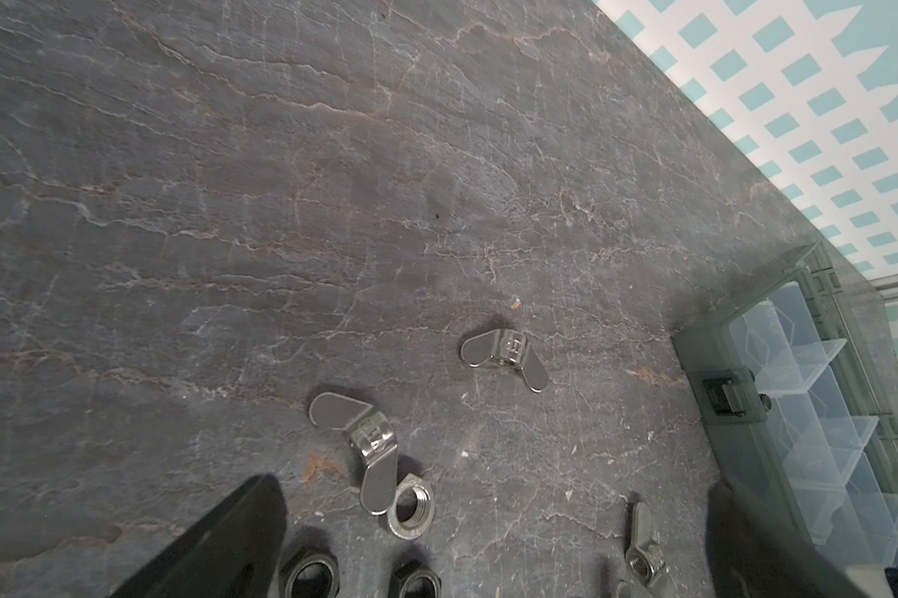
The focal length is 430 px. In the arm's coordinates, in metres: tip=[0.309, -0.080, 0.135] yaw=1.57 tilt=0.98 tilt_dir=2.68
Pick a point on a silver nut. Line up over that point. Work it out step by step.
Silver nut: pixel (415, 496)
Going straight down, the gripper lands at: (327, 474)
Offset right in the picture: about 0.043 m
Offset up in the picture: about -0.011 m
Picture right, in the arm's axes = (cos(yaw), sin(yaw)) = (cos(1.57), sin(1.57)) = (0.001, 1.000)
Picture up, in the arm's axes = (-sin(yaw), cos(yaw)) = (-1.000, 0.001)
Move = offset right * picture right + offset up * picture up = 0.043 * (0.001, 1.000) + (-0.011) * (-1.000, 0.001) = (0.011, 0.043) m
Target = tip + move = (0.309, -0.080) + (0.011, 0.043) = (0.320, -0.037) m
Length of the move = sqrt(0.011^2 + 0.043^2) = 0.044 m
Lined up before moving (within 0.02 m)? 0.044 >= 0.02, so no
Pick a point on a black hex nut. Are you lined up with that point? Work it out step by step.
Black hex nut: pixel (415, 586)
Going straight down, the gripper lands at: (327, 474)
Offset right in the picture: about 0.042 m
Offset up in the picture: about -0.044 m
Picture right, in the arm's axes = (cos(yaw), sin(yaw)) = (cos(1.57), sin(1.57)) = (0.001, 1.000)
Picture up, in the arm's axes = (-sin(yaw), cos(yaw)) = (-1.000, 0.001)
Move = offset right * picture right + offset up * picture up = 0.042 * (0.001, 1.000) + (-0.044) * (-1.000, 0.001) = (0.044, 0.042) m
Target = tip + move = (0.309, -0.080) + (0.044, 0.042) = (0.353, -0.038) m
Length of the move = sqrt(0.044^2 + 0.042^2) = 0.061 m
Lined up (within 0.02 m)? 0.061 >= 0.02, so no
